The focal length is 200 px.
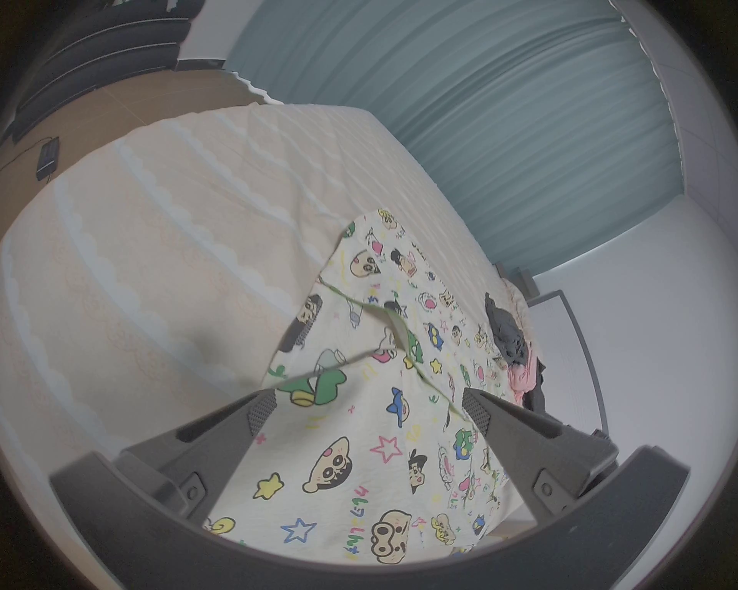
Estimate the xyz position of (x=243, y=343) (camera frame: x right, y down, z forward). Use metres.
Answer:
(-0.089, 0.035, 0.127)

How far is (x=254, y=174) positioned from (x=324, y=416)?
0.26 meters

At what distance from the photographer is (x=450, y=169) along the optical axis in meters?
1.21

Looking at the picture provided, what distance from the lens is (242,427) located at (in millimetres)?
64

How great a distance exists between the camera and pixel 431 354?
0.27 metres

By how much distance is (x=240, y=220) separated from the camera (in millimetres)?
161

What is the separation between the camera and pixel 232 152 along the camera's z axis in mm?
180

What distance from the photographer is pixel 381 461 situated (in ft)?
0.45

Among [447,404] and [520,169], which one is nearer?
[447,404]

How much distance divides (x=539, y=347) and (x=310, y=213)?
1.57 meters

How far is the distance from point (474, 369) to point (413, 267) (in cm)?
26.2

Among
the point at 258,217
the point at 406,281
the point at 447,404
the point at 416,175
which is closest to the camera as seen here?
the point at 258,217

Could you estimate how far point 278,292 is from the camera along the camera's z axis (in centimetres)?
16.1

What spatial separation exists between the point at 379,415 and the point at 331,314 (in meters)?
0.10

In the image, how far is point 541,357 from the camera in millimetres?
1108

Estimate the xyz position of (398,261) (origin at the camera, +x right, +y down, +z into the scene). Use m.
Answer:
(0.051, -0.055, 0.322)

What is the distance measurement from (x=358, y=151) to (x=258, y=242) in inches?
16.65

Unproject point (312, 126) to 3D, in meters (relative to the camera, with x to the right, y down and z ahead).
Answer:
(-0.117, -0.357, 0.337)

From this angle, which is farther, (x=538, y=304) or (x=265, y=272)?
(x=538, y=304)

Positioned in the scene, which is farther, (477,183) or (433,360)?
(477,183)

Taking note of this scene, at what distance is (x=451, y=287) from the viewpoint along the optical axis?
46.2 cm

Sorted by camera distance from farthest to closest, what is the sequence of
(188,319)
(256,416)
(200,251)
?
(200,251), (188,319), (256,416)

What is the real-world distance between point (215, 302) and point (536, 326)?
1.99 meters
